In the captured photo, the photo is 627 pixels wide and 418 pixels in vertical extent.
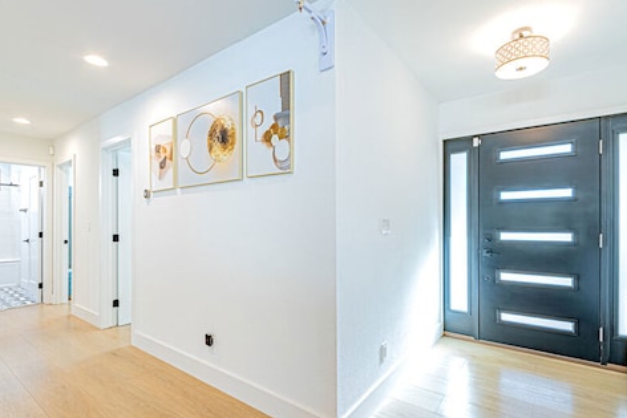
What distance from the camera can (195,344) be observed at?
8.05 feet

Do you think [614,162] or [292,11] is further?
[614,162]

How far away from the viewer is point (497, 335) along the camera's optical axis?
2.84 m

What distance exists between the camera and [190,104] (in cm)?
265

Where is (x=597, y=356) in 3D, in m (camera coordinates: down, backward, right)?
(1.21, -2.36, 2.33)

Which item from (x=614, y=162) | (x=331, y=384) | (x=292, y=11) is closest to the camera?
(x=331, y=384)

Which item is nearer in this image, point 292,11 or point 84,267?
point 292,11

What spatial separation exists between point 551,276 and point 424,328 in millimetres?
1201

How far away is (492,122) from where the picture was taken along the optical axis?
116 inches

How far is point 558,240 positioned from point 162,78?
12.0 ft

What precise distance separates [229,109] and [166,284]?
156cm

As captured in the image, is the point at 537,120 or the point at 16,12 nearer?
the point at 16,12

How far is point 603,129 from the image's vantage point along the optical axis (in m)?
2.46

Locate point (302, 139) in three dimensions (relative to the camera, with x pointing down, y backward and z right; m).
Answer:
(-0.38, -1.85, -0.05)

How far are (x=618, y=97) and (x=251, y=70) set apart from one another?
2775 millimetres

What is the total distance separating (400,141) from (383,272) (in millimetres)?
1021

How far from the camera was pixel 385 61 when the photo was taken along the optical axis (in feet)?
7.39

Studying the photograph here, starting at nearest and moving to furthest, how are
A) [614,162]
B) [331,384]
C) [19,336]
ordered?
[331,384]
[614,162]
[19,336]

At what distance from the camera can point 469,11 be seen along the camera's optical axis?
6.20ft

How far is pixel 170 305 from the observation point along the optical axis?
271 cm

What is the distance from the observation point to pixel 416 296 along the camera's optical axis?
258 cm

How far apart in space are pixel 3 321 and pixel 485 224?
5.63 m

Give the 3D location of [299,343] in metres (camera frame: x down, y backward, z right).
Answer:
(0.78, -1.78, -0.07)
